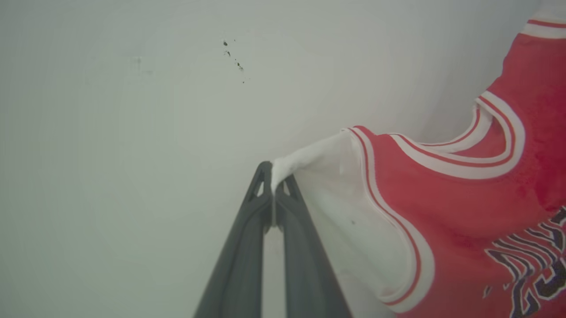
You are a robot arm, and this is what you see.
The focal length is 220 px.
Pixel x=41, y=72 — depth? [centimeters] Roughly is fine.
19 cm
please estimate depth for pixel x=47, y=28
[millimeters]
181 mm
